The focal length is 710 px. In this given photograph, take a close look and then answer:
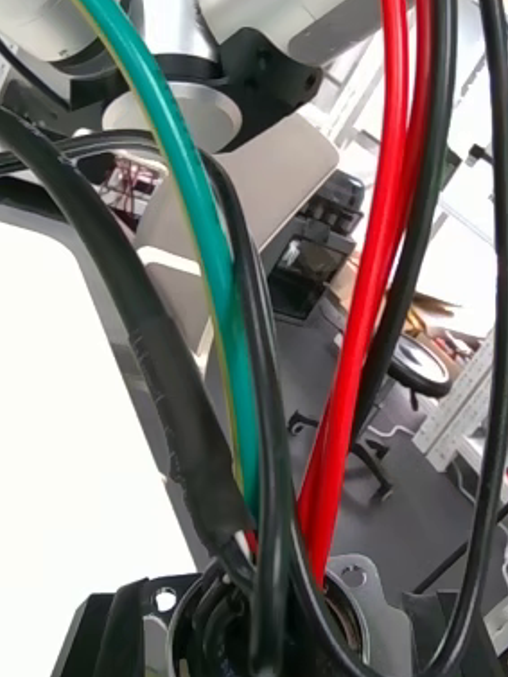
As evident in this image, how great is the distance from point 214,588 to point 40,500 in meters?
0.516

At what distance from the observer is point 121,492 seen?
637 mm

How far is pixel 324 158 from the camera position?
1365 mm

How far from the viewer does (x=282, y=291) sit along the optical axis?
3253 mm

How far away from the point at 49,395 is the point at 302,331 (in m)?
2.573

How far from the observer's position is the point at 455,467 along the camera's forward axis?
9.306 ft

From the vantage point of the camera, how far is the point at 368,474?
2.607 m

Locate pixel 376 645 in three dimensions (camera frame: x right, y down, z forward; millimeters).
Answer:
(17, 42, 97)

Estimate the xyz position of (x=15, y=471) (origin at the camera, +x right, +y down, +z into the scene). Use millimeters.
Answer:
(-194, 108, 593)

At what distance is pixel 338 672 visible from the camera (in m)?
0.091

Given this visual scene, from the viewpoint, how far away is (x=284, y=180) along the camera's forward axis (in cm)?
138.2

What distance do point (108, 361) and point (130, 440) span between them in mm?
133

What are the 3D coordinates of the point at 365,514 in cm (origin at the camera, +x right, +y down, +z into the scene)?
(37.2, 58.4, 236.3)

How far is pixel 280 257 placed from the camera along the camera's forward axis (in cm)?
312.9

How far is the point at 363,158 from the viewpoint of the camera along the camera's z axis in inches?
127.74
